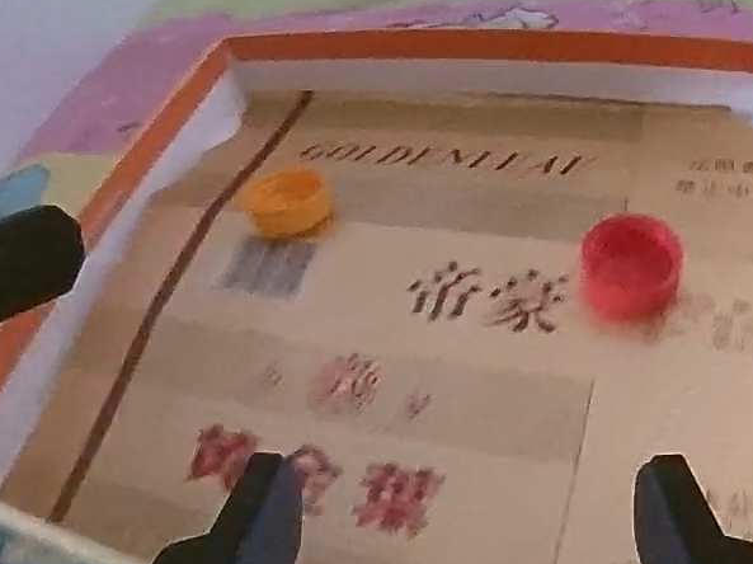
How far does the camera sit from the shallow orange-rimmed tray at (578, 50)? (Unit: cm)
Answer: 29.3cm
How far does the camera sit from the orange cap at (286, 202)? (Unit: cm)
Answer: 26.6cm
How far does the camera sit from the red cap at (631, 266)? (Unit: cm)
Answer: 22.8cm
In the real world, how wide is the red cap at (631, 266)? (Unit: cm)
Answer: 3.0cm
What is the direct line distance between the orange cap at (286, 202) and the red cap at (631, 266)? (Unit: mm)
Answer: 120mm
